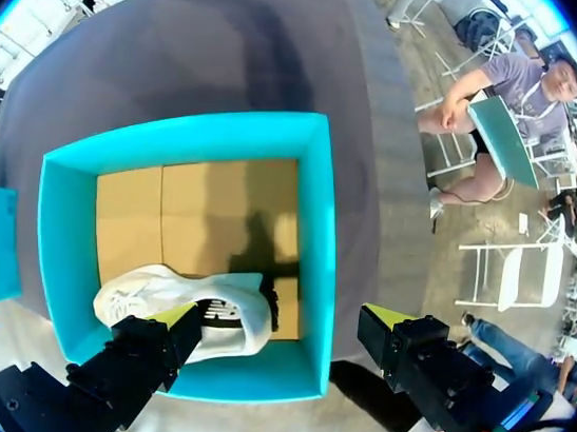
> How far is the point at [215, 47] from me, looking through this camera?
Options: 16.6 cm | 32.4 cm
32.4 cm
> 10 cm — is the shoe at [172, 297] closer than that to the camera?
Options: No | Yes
No
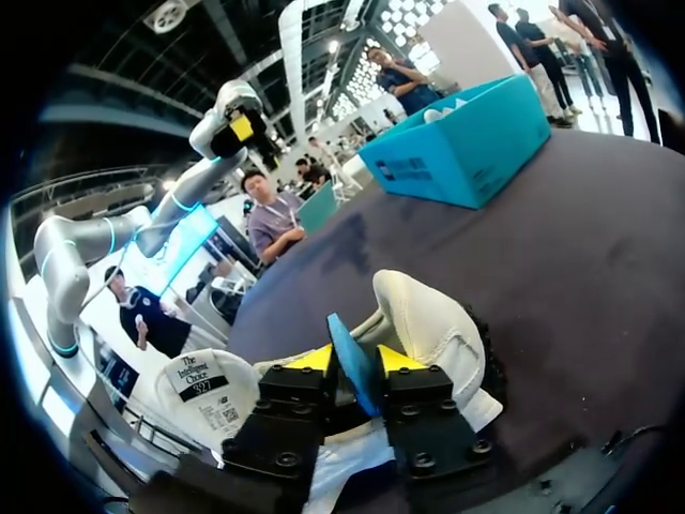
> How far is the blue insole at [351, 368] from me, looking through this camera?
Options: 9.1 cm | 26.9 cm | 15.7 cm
9.1 cm
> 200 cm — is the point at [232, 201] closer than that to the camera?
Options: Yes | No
No
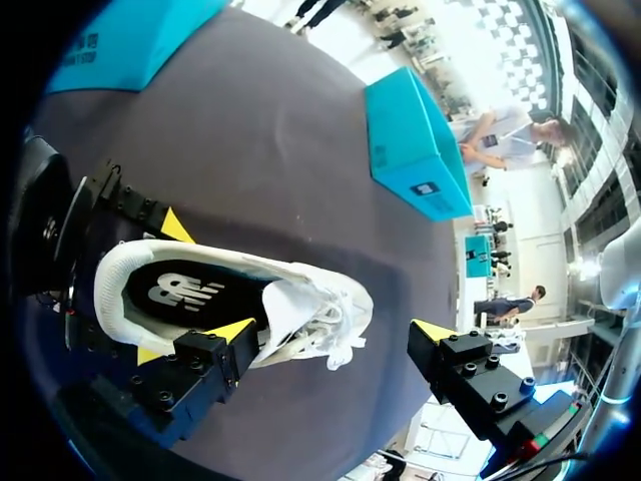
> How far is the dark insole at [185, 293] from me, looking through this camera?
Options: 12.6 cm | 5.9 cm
12.6 cm
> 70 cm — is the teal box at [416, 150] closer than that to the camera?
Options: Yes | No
Yes
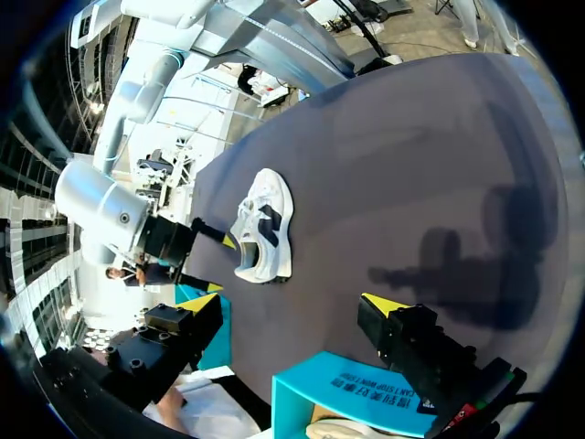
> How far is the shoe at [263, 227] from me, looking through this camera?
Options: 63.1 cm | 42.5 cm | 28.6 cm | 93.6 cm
42.5 cm
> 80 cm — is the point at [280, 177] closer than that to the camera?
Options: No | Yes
Yes
